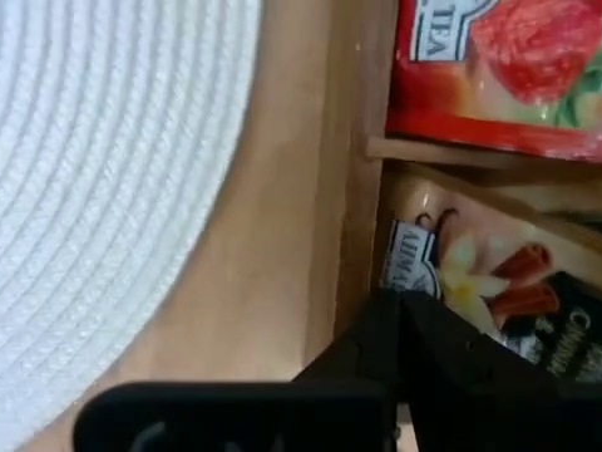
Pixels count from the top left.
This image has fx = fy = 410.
Operator: Shift needed to aim at the red strawberry sachet near 598,80, excluding any forward motion in m? Tell me briefly.
Robot: 0.03m to the right and 0.06m up should do it.
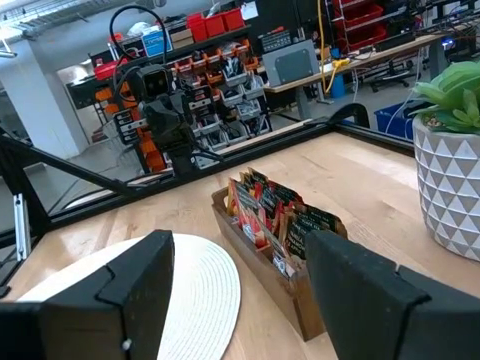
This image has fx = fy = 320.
Operator: Shift needed to aim at the wooden tray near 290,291, excluding any forward motion in m? Tell me briefly.
Robot: 0.06m to the right and 0.12m down should do it.
